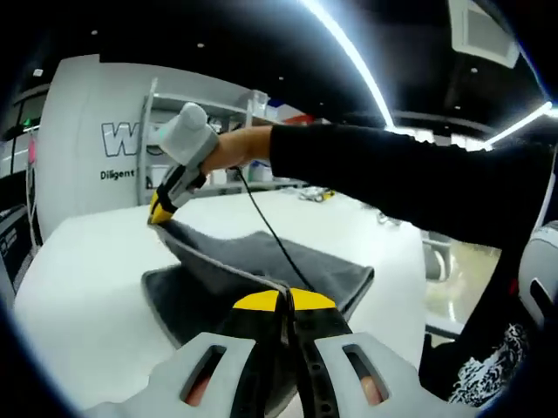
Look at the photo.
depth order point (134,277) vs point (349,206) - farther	point (349,206)
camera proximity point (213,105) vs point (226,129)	point (213,105)
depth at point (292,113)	4.39 m
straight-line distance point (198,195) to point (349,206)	2.41 m
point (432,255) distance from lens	0.82 m
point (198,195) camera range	2.74 m
